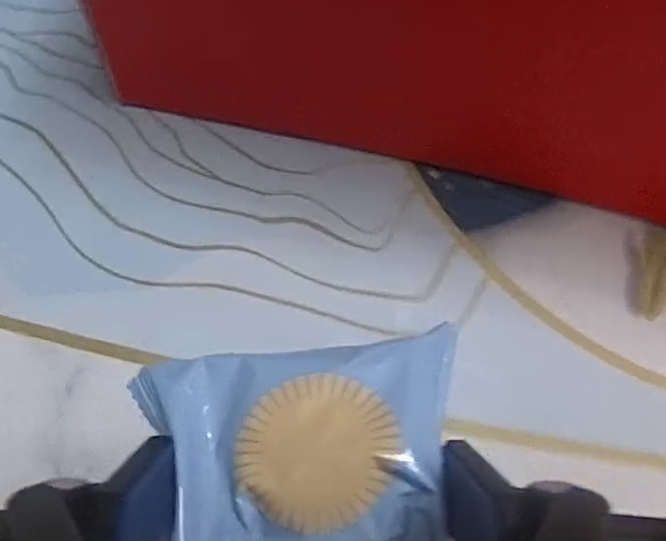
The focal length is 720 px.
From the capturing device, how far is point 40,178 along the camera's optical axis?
0.201 m

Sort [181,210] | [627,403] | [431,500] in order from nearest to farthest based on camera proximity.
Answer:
[431,500], [627,403], [181,210]

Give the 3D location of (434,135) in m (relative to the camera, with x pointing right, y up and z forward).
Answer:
(0.028, 0.036, 0.190)

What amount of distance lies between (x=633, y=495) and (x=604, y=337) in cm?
4.3

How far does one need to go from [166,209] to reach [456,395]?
0.094 m

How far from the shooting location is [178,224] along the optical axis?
0.195m

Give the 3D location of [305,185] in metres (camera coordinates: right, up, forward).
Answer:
(-0.008, 0.024, 0.201)

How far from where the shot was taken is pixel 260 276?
18.8cm

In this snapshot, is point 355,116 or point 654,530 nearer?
point 654,530

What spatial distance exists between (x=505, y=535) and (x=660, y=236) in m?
0.131

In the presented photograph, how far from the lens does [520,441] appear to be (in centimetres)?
17.0

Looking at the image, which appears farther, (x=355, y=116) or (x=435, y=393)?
(x=355, y=116)

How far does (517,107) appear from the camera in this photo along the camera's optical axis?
0.168m

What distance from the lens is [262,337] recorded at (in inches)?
7.12

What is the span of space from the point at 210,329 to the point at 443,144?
0.079 metres

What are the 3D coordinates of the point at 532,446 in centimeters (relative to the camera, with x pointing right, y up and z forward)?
(5.0, -4.3, 16.9)

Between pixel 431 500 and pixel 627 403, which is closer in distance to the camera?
pixel 431 500

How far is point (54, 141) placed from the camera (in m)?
0.207

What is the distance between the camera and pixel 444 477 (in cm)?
13.0

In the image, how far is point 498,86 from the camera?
6.41 inches

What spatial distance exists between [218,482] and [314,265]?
2.84 inches

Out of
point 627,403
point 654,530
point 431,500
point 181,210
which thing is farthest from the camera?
point 181,210

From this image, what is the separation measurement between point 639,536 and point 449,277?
0.352 ft
